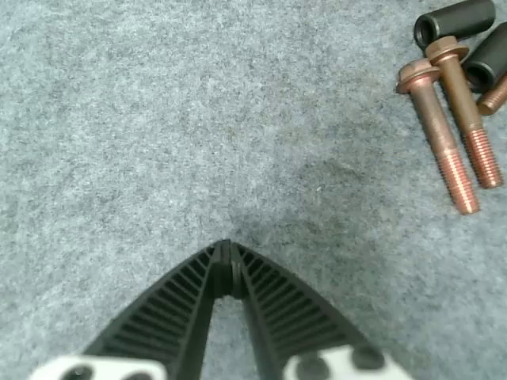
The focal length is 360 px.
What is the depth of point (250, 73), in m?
0.19
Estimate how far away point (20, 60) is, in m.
0.19
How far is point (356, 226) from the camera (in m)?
0.16
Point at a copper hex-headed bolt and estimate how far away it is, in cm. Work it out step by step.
Position in the image: (417, 75)
Opposite edges: (412, 61), (454, 204)
Size in pixels = √((454 - 412)² + (204 - 61)²) = 149 px
Real size ≈ 7.0 cm
Depth = focal length · real size / size in pixels = 360 · 7.0 / 149 = 16.9 cm
